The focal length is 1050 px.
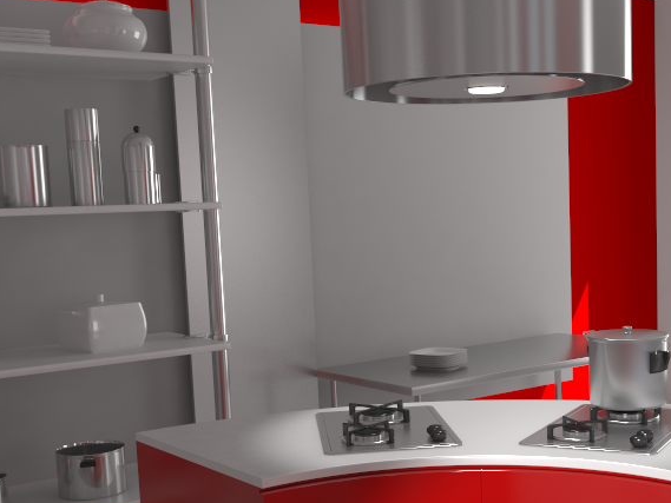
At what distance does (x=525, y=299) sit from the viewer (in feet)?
17.9

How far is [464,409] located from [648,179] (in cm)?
423

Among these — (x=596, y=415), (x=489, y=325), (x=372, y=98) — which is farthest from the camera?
(x=489, y=325)

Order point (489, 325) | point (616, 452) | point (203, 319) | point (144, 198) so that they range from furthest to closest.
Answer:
point (489, 325), point (203, 319), point (144, 198), point (616, 452)

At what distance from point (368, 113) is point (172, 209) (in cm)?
145

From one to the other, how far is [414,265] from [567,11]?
302cm

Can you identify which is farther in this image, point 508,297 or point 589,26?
point 508,297

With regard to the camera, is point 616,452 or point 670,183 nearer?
point 616,452

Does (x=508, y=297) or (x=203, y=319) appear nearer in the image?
(x=203, y=319)

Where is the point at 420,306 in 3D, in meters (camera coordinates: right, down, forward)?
(0.41, 0.27, 5.06)

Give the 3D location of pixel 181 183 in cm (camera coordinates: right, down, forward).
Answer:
(-61, -27, 429)

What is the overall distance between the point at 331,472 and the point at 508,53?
904mm

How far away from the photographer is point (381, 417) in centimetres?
249

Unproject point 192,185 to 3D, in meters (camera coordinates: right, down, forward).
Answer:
(-0.57, -0.26, 4.32)

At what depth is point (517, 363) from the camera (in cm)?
455

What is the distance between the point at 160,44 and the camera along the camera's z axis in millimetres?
4318

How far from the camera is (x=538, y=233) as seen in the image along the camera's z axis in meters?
5.50

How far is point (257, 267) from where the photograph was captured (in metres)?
4.49

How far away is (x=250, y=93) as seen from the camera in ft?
14.6

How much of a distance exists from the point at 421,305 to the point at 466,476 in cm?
295

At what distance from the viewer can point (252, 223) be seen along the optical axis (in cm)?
447

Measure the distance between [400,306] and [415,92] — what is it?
2.65 m

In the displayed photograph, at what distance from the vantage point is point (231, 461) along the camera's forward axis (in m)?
2.20
